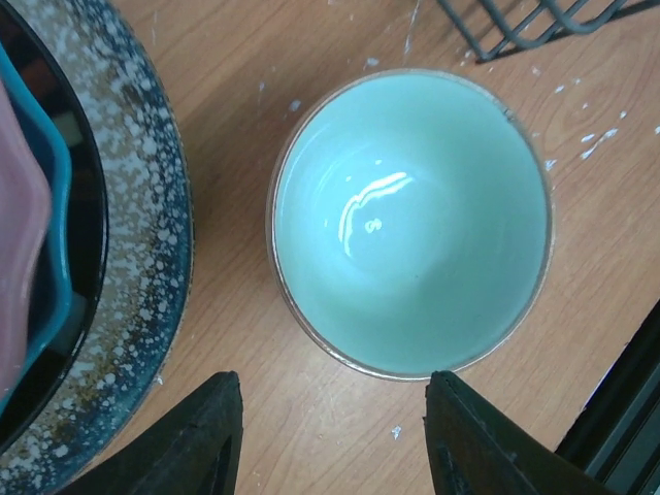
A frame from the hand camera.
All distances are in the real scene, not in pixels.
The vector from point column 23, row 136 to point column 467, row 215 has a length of 17 cm.
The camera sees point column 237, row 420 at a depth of 9 cm.
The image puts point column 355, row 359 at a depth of 15 cm.
